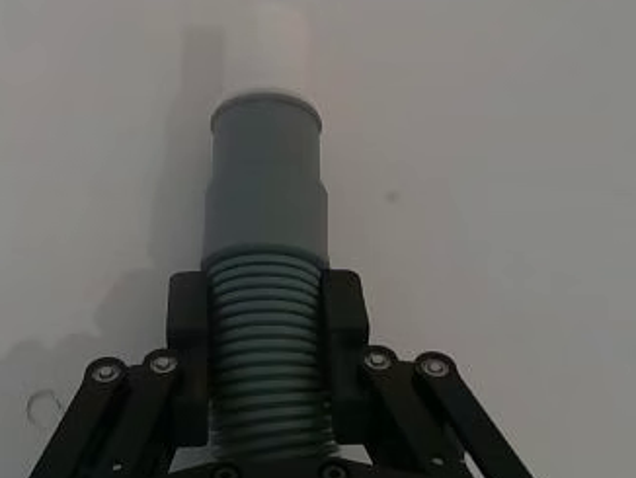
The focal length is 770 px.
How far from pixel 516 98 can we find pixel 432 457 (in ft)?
0.39

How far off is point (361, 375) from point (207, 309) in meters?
0.03

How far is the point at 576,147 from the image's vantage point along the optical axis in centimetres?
21.5

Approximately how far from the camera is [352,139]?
0.20m

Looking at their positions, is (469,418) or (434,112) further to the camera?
(434,112)

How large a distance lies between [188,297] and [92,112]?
6.3 centimetres

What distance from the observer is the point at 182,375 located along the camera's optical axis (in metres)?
0.14

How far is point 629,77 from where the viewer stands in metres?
0.23

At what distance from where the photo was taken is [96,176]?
0.599 feet

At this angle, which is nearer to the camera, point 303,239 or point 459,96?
point 303,239

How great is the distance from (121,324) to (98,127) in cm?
5.1

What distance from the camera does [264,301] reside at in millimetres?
156

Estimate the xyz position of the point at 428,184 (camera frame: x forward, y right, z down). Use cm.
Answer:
(20.0, 2.8, -1.4)

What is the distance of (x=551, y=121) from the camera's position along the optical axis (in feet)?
0.71

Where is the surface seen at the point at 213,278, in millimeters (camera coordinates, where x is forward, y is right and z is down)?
(161, -22, 8)

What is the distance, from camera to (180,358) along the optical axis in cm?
14.7

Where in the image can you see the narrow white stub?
[266,53]
